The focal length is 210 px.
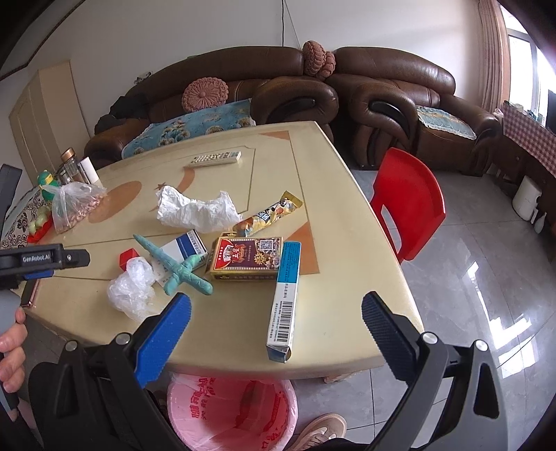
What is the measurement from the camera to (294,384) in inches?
20.89

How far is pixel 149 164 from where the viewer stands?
646mm

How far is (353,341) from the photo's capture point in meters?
0.201

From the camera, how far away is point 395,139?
114.1 centimetres

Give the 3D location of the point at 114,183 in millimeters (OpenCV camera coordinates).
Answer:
(-589, -187, 600)

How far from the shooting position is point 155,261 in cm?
28.4

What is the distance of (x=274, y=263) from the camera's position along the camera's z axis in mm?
263

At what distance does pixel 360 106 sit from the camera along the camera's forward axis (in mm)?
1001

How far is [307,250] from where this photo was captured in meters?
0.301

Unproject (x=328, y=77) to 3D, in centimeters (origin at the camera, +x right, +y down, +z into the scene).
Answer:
(43.3, -128.7, 136.7)

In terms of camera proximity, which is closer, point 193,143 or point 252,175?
point 252,175

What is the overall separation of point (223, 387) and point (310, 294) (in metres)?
0.437

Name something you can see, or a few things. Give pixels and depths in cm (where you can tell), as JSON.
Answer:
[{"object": "snack wrapper", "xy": [271, 215], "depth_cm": 32.7}, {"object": "floor", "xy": [487, 278]}, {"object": "bigger bag", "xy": [195, 212], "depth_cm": 32.5}, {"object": "long blue-white box", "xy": [285, 295], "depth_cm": 18.2}, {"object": "window", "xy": [521, 69]}, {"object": "pink-lined bin", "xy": [229, 413], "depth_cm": 43.7}]

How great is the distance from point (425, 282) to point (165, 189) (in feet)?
3.097

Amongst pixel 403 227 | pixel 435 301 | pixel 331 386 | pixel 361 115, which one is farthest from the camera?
pixel 361 115

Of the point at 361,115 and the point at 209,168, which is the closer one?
the point at 209,168

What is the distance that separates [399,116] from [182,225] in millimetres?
1362

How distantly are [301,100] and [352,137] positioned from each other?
417 millimetres
